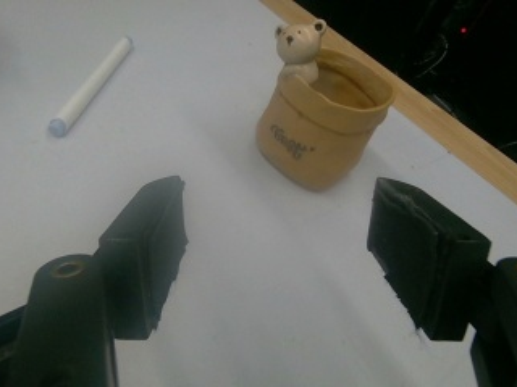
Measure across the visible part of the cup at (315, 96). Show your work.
True size ≈ 9.5 cm
Endpoints: (262, 153), (352, 58)
Apparent size = √((352 − 262)² + (153 − 58)²) = 131 px
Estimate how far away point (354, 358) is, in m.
0.189
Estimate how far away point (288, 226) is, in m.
0.240
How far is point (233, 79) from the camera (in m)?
0.345
